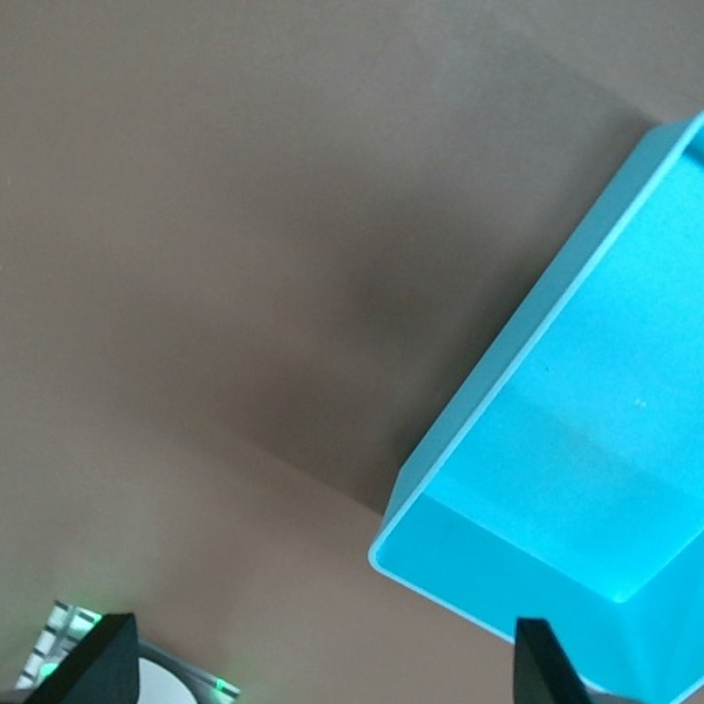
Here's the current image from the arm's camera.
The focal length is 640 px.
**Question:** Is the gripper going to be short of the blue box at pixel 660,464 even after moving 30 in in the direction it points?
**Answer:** No.

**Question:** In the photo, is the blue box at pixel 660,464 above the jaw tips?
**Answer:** Yes.

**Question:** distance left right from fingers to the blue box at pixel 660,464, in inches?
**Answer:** 8.8 in right.

